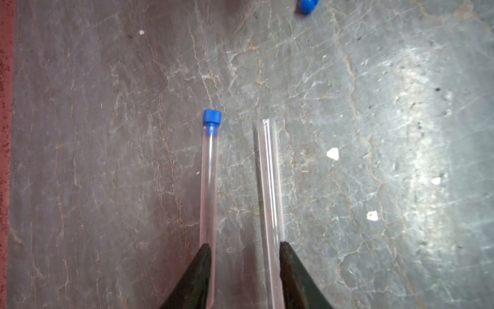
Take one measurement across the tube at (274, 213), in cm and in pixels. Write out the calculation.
Physical span ~ 1.6 cm
Edge pixels: (264, 214), (282, 213)
Span in pixels = sqrt((282 - 264)**2 + (214 - 213)**2) = 18 px
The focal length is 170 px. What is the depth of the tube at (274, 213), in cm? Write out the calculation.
Distance from the camera = focal length * physical span / span in pixels = 170 * 1.6 / 18 = 15.1 cm
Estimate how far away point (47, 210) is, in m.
0.24
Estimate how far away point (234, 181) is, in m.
0.16
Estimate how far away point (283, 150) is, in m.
0.15
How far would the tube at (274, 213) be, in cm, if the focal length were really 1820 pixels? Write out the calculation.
Distance from the camera = focal length * physical span / span in pixels = 1820 * 1.6 / 18 = 161.8 cm
